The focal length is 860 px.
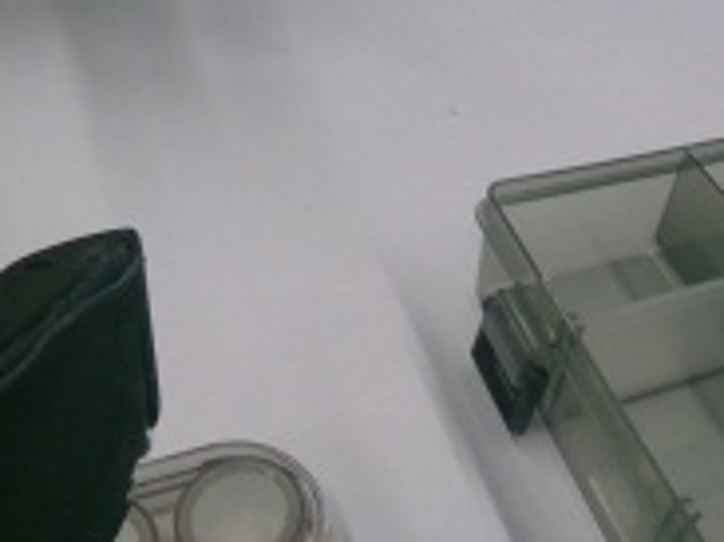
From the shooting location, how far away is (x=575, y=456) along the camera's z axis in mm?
205

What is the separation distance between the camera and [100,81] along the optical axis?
12.56 inches

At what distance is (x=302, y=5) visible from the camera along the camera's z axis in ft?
1.182

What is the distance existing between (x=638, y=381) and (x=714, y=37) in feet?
0.682

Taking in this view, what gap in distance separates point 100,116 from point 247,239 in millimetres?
79

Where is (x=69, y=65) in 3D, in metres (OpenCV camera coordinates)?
(-0.105, -0.075, 0.324)

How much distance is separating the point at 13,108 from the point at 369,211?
12.9cm

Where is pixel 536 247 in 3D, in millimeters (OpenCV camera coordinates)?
(50, -7, 242)

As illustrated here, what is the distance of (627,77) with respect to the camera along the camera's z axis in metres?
0.334

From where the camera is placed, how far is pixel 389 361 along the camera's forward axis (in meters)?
0.237

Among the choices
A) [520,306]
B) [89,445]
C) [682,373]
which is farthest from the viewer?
[682,373]

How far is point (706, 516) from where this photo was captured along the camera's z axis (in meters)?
0.167

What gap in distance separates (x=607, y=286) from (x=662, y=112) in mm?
102

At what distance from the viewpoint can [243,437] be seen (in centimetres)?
22.1

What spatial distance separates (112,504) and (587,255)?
192mm

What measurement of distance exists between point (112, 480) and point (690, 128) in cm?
28.1

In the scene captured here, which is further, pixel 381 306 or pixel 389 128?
pixel 389 128

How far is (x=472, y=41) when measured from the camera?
1.139 ft

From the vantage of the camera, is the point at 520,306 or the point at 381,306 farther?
the point at 381,306

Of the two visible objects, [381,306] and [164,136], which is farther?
[164,136]

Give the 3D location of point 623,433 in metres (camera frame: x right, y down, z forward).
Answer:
(0.055, 0.034, 0.178)

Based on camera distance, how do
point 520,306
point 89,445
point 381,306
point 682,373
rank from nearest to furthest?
point 89,445, point 520,306, point 682,373, point 381,306

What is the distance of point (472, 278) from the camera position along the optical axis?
25.9 centimetres
